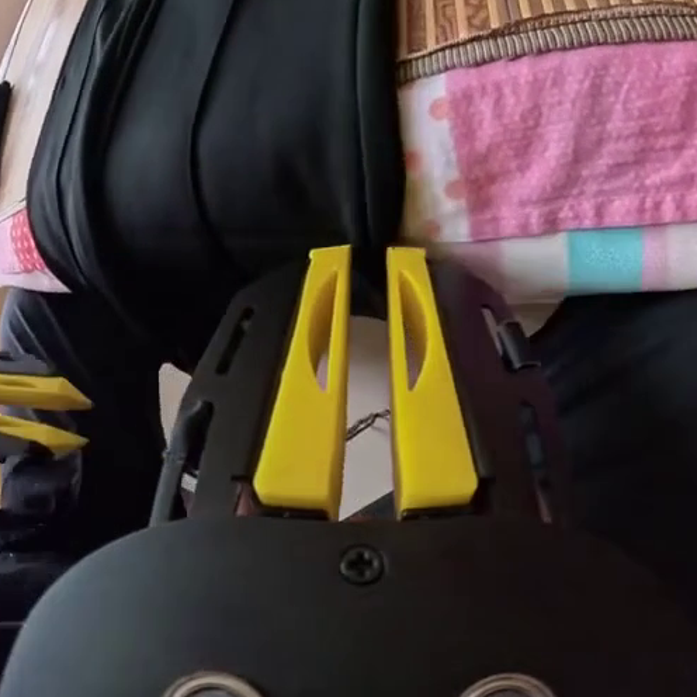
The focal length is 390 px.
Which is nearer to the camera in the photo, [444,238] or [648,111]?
[648,111]

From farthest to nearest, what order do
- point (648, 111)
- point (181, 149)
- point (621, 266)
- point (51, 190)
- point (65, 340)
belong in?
point (65, 340)
point (51, 190)
point (181, 149)
point (621, 266)
point (648, 111)

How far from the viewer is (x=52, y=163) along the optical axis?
300 mm

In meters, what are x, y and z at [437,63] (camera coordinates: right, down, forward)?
(0.035, -0.108, 0.124)

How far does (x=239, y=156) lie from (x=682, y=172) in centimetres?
19.6

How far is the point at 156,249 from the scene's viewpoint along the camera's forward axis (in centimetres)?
24.2

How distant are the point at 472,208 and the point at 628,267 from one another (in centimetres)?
6.7

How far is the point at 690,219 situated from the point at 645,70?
5.4cm

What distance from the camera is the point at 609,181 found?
112 mm

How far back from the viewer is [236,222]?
7.84 inches

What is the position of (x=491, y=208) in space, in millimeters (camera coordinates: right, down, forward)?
(56, -53, 141)

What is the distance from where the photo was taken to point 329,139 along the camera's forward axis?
0.503ft

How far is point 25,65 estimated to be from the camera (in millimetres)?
528

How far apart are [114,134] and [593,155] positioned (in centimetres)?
30.9

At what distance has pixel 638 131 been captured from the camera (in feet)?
0.32

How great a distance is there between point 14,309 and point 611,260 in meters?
0.65

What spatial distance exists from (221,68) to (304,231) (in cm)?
11.8

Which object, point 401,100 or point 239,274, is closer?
point 401,100

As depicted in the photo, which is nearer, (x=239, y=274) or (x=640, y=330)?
(x=640, y=330)

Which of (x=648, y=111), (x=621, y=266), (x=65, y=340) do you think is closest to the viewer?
(x=648, y=111)

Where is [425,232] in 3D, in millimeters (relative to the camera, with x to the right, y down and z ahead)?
(33, -48, 160)

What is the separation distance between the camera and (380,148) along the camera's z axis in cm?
14.3

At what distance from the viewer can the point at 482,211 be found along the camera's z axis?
0.14m
